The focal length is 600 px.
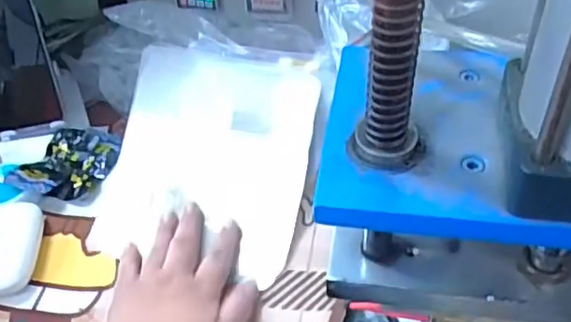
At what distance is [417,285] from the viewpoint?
33.6 centimetres

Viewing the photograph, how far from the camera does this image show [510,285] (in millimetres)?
325

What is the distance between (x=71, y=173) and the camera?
1.957 feet

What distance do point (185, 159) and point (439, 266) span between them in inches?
12.33

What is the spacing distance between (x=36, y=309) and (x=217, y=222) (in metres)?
0.17

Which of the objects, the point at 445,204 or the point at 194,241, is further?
the point at 194,241

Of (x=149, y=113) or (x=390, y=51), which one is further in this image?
(x=149, y=113)

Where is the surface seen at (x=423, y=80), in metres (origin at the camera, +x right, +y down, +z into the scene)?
(0.073, -0.043, 0.317)

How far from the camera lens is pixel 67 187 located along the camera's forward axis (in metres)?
0.58

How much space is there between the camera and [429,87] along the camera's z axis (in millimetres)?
312

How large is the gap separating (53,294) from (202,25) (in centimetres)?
29.6

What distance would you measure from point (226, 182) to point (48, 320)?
0.20m

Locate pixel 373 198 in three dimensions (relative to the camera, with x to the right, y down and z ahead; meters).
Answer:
(0.038, 0.017, 0.263)

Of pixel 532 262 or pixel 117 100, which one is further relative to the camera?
pixel 117 100

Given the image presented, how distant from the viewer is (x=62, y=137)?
625 millimetres

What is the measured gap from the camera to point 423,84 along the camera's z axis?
1.032 ft

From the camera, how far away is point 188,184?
575 mm

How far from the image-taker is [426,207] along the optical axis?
10.22 inches

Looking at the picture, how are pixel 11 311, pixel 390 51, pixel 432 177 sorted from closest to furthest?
1. pixel 390 51
2. pixel 432 177
3. pixel 11 311

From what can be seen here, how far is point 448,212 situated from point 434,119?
0.06 m

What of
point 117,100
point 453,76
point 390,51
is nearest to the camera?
point 390,51

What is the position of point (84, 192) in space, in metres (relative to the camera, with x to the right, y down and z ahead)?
(-0.197, 0.031, 0.588)

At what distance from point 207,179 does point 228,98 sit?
8.6 cm
